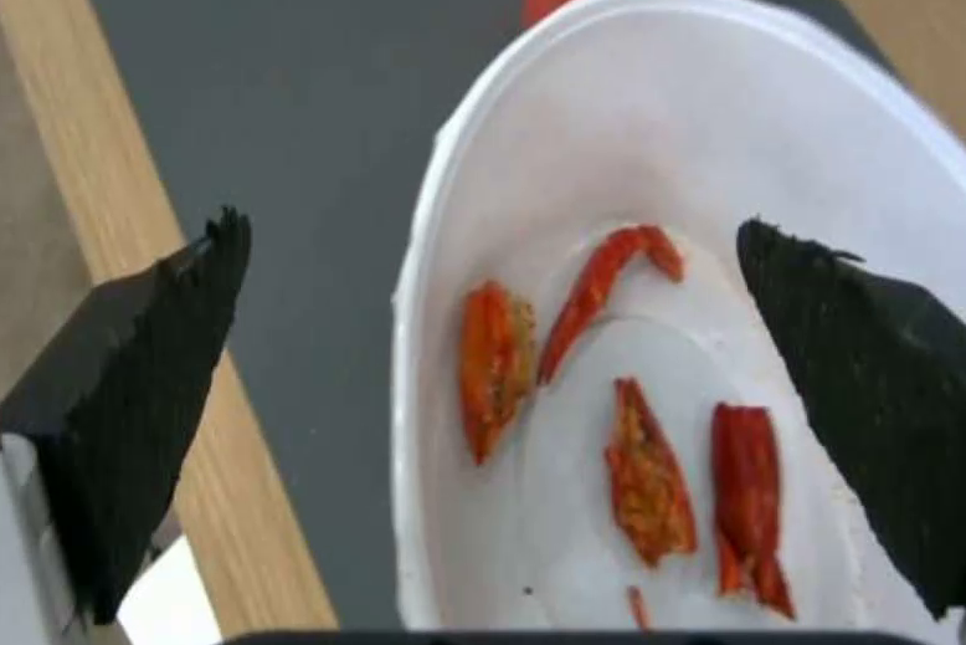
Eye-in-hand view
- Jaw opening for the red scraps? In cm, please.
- approximately 2.7 cm
